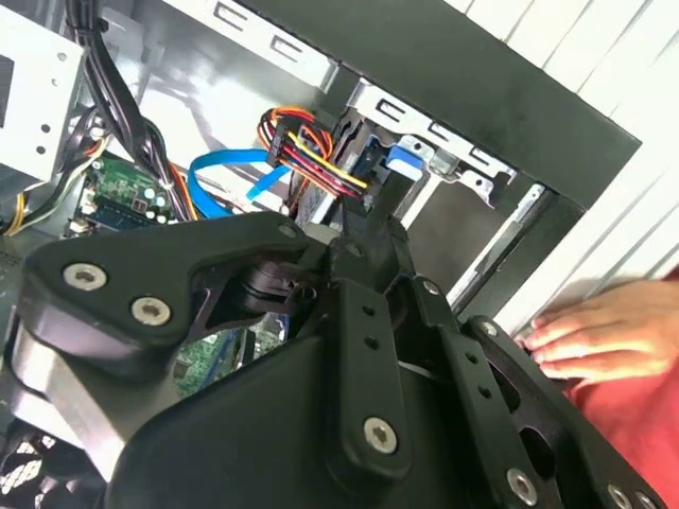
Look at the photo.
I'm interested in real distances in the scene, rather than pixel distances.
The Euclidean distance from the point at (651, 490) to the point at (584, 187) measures 14 centimeters.
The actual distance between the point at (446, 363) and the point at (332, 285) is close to 3 centimeters.
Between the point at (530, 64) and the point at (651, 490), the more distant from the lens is the point at (530, 64).
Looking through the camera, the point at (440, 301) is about 12 centimeters away.
